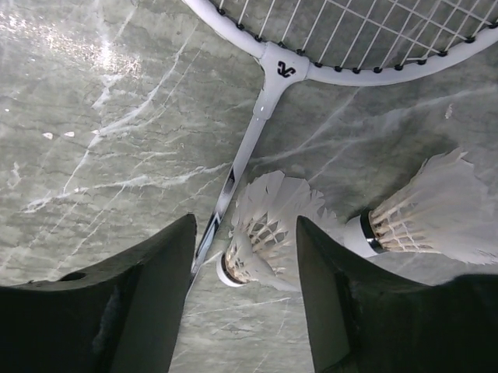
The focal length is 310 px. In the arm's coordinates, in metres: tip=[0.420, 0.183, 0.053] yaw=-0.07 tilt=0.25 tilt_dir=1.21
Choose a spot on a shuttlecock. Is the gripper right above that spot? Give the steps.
Shuttlecock: at (441, 214)
Going straight down, the gripper lands at: (242, 199)
Gap right in the picture ≈ 0.097 m
Gap up in the picture ≈ 0.004 m
Picture right, in the arm's axes = (cos(yaw), sin(yaw)) = (cos(-0.07), sin(-0.07)) = (0.998, -0.070)
Picture up, in the arm's axes = (-sin(yaw), cos(yaw)) = (0.070, 0.998)
Move = gap right × picture right + gap up × picture up = 0.097 × (0.998, -0.070) + 0.004 × (0.070, 0.998) = (0.097, -0.003) m
New position = tip + move = (0.420, 0.183) + (0.097, -0.003) = (0.517, 0.180) m
Distance to move = √(0.097² + (-0.003)²) = 0.097 m
Lined up (within 0.02 m)? 0.097 ≥ 0.02, so no
